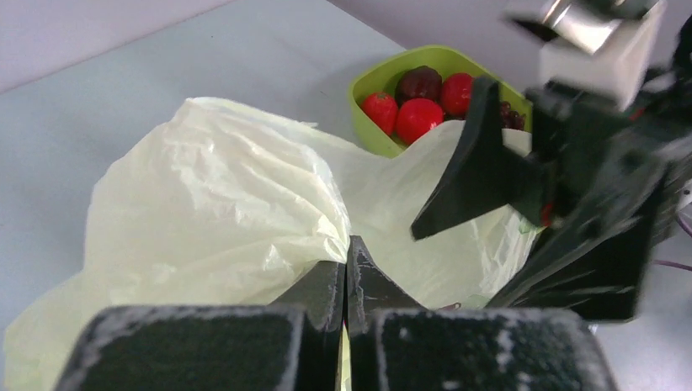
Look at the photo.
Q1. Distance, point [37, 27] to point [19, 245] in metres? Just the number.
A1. 0.327

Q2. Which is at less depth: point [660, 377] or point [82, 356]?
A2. point [82, 356]

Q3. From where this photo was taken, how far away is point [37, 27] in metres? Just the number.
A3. 0.531

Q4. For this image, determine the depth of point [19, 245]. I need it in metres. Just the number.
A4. 0.428

